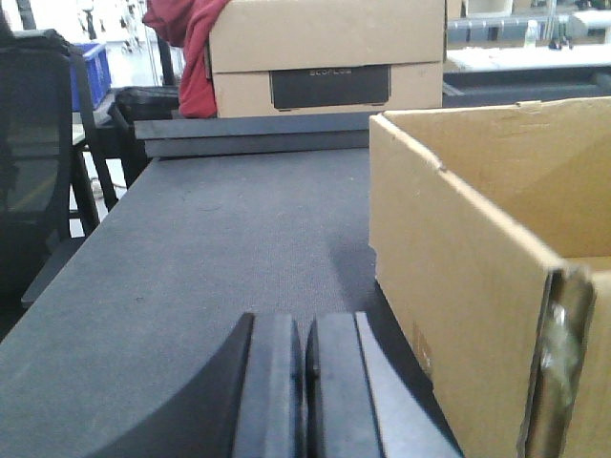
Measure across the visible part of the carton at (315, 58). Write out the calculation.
Actual size: about 45.9 cm
Opposite edges: (210, 58), (442, 58)
Size in the image = 442 - 210 = 232 px
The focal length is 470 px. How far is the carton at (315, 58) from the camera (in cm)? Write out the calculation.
Depth = focal length * actual size / size in the image = 470 * 45.9 / 232 = 93.0 cm
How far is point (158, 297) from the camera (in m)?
0.535
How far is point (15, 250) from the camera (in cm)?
98.1
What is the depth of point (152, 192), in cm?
82.8
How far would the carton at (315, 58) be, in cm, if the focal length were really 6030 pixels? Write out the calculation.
Depth = focal length * actual size / size in the image = 6030 * 45.9 / 232 = 1193.0 cm
